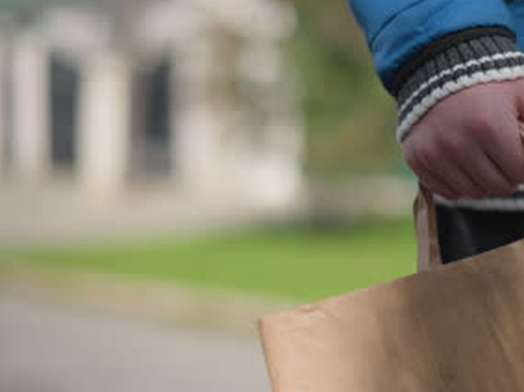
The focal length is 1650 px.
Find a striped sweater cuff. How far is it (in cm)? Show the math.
Pixel: (458, 74)
Edge pixels: (399, 102), (515, 47)
Span in the image = √((515 − 399)² + (102 − 47)²) = 128 px
Actual span ≈ 9.2 cm
Distance from the camera = focal length × actual span / span in the image = 1650 × 9.2 / 128 = 118.6 cm
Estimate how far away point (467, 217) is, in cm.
133.3
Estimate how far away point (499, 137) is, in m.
1.140
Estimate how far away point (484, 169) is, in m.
1.157
